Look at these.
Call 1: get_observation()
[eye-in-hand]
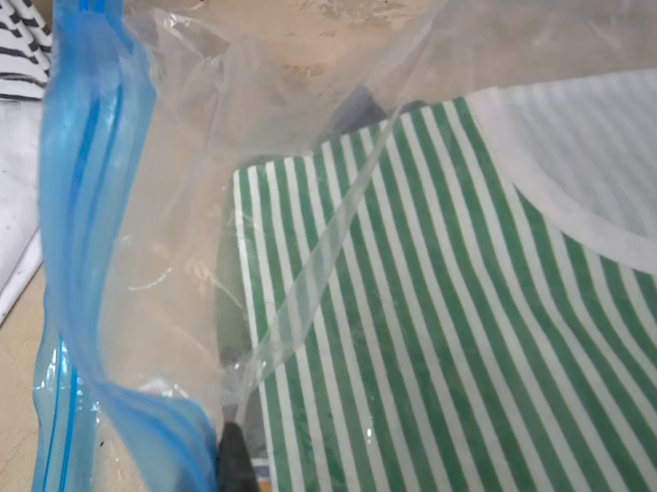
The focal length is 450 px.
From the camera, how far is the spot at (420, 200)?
Approximately 22.3 cm.

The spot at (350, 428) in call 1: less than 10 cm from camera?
No.

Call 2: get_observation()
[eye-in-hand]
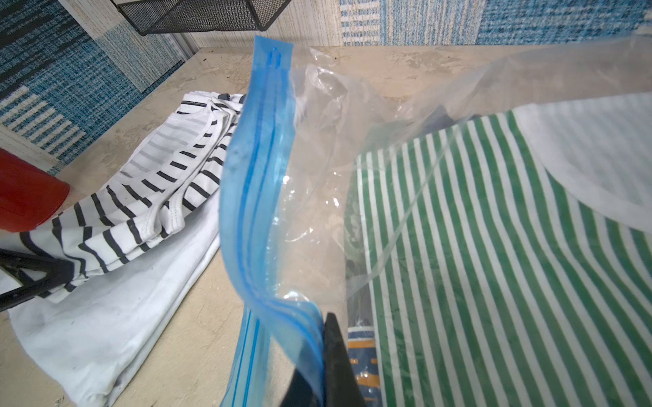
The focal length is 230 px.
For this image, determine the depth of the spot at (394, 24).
Approximately 33.9 cm.

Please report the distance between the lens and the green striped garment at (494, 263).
Approximately 13.9 cm.

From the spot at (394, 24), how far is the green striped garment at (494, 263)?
Approximately 34.5 cm.

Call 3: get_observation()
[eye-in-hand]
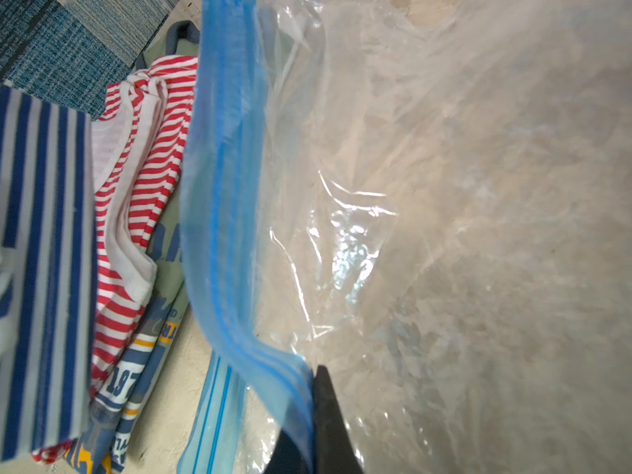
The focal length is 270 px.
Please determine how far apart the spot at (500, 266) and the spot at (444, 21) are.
Approximately 15.8 cm.

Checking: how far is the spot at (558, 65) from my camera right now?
Approximately 13.7 cm.

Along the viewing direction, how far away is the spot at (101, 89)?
Approximately 49.0 cm.

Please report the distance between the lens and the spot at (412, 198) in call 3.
Approximately 14.5 cm.

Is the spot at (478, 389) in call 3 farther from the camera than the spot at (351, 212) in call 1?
No.

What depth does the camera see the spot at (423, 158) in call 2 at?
Approximately 18.5 cm.

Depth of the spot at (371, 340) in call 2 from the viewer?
Approximately 14.7 cm.

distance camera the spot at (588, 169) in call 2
Approximately 13.1 cm.

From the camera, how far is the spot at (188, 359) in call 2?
Approximately 18.7 cm.

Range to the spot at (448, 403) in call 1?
Approximately 18.3 cm.

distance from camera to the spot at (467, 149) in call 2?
Approximately 16.9 cm.

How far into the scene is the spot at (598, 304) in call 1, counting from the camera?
Approximately 20.5 cm.

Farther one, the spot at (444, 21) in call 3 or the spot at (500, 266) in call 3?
The spot at (444, 21) in call 3.

